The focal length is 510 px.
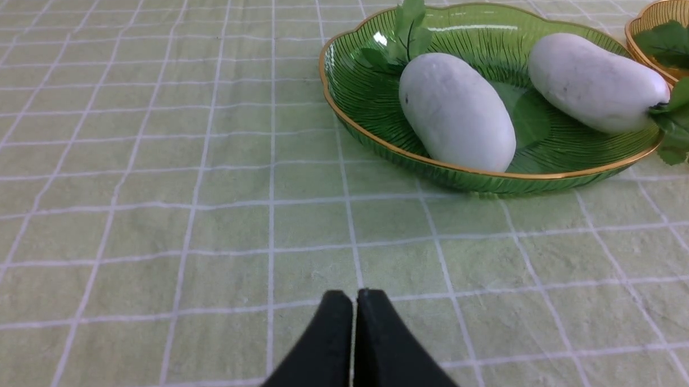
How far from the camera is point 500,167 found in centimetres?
30.3

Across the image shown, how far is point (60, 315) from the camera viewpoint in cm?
25.9

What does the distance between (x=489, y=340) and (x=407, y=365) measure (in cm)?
18.6

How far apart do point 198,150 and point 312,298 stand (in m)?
0.155

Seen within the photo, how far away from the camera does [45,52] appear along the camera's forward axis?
1.562 ft

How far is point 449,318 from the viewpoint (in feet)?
0.856

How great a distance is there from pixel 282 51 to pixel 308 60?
0.101 feet

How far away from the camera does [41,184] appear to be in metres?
0.335

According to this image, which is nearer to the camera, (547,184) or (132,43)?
(547,184)

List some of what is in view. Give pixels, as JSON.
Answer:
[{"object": "green plate", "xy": [347, 104]}]

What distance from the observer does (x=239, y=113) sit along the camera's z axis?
0.402 meters

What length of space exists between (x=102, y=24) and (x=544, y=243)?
469 mm

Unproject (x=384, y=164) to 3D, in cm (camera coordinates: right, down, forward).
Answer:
(2.8, -2.0, 35.5)

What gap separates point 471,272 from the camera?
0.937 ft

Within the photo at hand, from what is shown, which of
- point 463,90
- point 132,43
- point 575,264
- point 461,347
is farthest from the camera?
point 132,43

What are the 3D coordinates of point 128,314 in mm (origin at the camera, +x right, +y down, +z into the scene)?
(-110, 62, 260)

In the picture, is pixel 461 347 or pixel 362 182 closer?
pixel 461 347

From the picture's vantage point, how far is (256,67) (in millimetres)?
460
